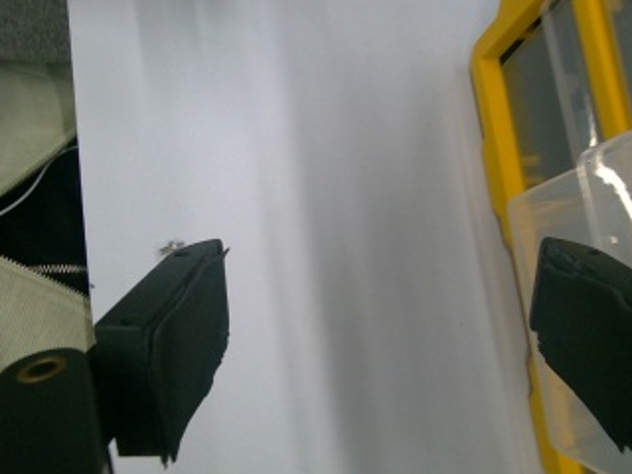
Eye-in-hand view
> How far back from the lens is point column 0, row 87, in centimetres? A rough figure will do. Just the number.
36
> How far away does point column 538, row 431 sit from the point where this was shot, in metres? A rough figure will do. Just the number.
0.30
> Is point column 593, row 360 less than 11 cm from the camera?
yes
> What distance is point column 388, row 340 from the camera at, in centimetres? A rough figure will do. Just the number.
30
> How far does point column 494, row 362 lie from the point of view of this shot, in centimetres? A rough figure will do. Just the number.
30
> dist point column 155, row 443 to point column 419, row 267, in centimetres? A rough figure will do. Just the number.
26
